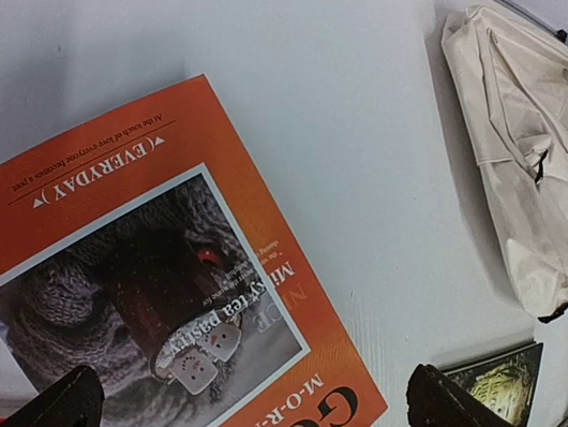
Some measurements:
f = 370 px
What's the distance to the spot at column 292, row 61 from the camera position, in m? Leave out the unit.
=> 0.278
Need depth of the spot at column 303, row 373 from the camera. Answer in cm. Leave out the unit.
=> 22.0
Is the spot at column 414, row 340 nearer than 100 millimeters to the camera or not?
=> no
